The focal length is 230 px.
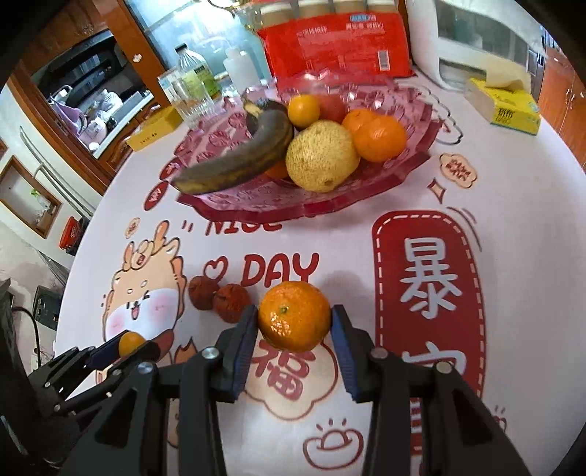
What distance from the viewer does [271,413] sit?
13.9 centimetres

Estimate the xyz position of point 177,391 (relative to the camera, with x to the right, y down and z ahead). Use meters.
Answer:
(-0.044, 0.052, 0.063)

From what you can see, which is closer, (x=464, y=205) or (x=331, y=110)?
(x=464, y=205)

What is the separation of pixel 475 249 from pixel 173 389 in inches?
9.14

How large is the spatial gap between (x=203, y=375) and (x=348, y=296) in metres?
0.128

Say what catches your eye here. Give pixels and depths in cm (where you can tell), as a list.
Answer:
- tissue box (507, 108)
- pink glass fruit plate (367, 184)
- mandarin (295, 315): 10.4 cm
- red package (337, 44)
- clear bottle (192, 76)
- blackened banana (241, 157): 16.2 cm

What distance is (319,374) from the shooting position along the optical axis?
147mm

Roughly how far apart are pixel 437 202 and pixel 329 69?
0.231 m

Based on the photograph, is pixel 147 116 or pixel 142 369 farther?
pixel 147 116

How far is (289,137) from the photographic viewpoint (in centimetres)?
18.3

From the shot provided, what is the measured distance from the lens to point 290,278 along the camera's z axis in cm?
18.8

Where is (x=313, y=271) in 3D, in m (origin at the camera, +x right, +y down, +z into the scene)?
(0.016, 0.016, 0.186)

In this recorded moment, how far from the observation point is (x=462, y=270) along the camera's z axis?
0.149 m

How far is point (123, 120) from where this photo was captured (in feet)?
3.218

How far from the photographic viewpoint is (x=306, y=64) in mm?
297

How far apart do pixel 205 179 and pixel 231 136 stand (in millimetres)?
146

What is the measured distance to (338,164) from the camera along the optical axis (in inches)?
6.65

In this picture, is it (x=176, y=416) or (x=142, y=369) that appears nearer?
(x=142, y=369)
